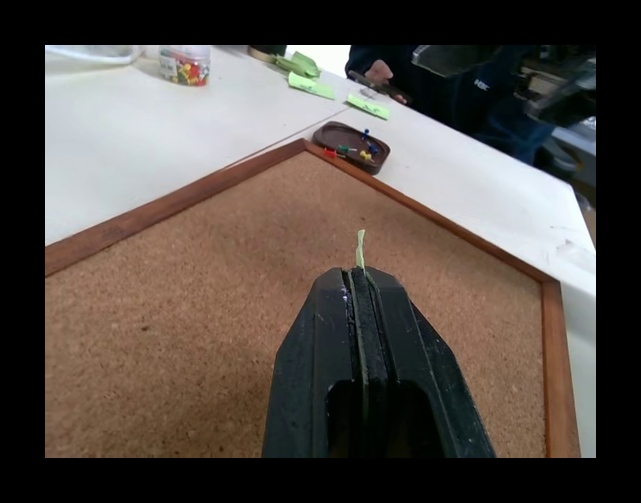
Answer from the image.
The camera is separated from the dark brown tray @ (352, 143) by 0.421m.
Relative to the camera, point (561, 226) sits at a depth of 0.463m.
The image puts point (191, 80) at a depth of 0.416m.
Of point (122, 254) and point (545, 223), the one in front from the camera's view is point (122, 254).
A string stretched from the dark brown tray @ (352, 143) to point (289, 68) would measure 0.270m.
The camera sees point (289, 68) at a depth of 0.590m.
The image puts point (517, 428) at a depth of 0.185m.
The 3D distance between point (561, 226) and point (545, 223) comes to 0.035m.
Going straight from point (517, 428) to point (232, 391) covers 0.154m.
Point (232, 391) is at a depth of 0.153m.
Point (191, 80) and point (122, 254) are 0.317m apart.
